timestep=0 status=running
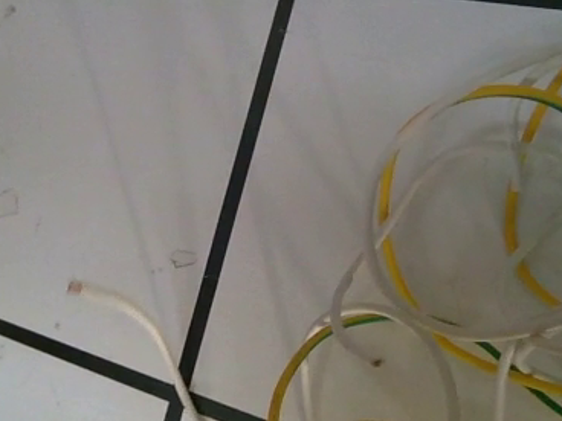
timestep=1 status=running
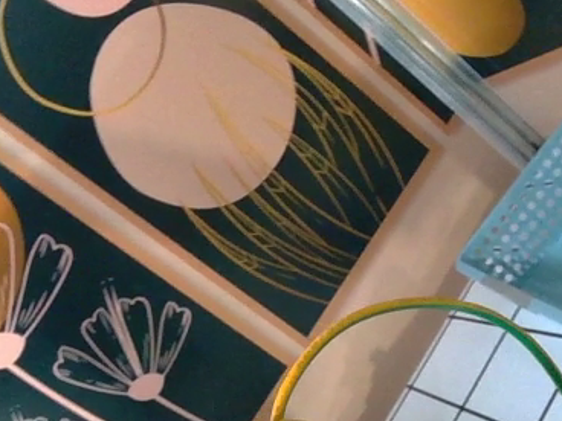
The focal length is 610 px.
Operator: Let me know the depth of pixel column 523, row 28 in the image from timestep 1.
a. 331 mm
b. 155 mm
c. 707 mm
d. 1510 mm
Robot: c
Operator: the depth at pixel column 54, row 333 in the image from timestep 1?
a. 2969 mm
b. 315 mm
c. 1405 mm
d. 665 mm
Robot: d
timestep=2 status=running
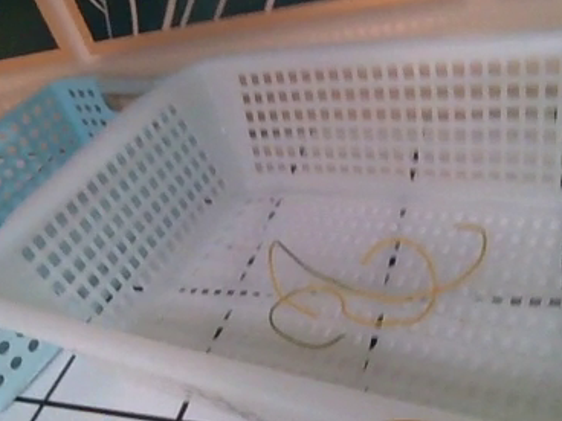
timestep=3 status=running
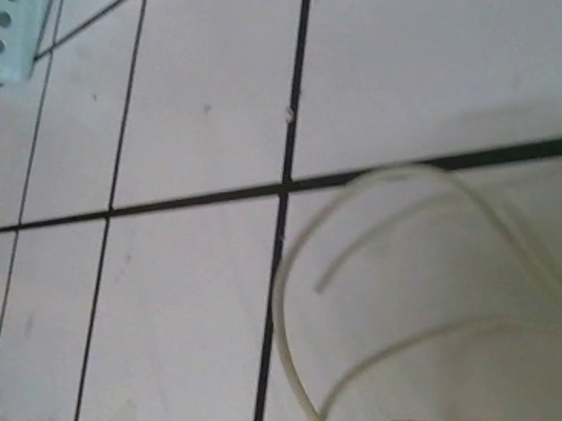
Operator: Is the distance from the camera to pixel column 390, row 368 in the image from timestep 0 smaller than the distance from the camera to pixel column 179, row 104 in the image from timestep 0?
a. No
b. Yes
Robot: b
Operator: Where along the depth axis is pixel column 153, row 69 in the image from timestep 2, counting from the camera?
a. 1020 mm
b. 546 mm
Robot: b
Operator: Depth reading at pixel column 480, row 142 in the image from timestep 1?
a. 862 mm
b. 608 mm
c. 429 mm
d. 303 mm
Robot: a
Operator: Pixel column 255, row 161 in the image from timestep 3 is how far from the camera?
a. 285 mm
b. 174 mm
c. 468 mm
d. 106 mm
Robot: b
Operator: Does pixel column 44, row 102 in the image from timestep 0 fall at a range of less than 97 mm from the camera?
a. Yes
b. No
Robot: b
